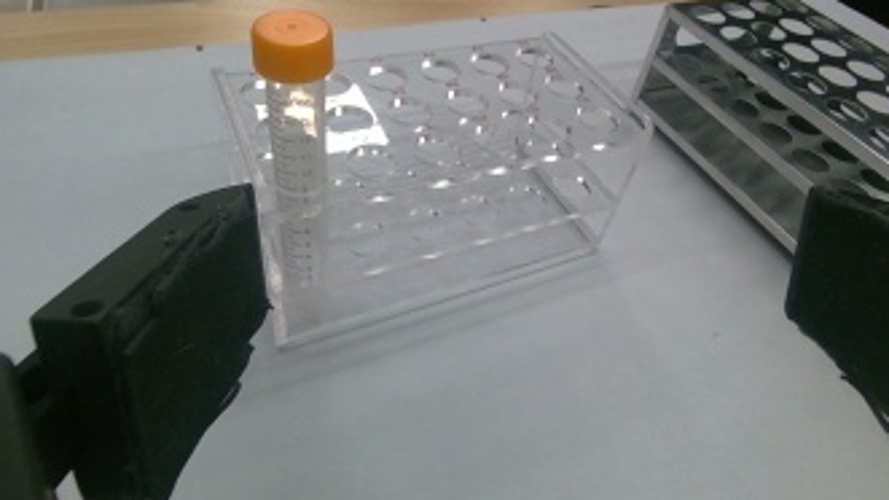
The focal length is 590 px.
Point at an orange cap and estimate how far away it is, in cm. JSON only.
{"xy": [291, 38], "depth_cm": 14.8}
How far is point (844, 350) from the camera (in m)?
0.085
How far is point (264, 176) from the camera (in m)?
0.181
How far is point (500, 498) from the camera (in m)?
0.191
